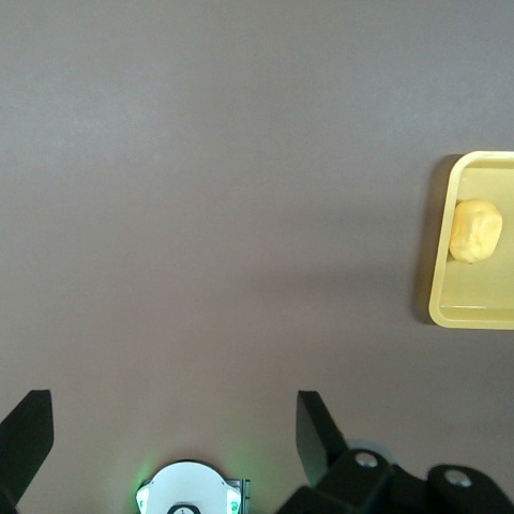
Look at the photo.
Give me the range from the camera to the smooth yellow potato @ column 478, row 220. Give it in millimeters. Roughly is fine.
Close to 582 millimetres.

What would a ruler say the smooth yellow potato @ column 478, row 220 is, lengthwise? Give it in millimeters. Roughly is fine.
I'd say 90 millimetres.

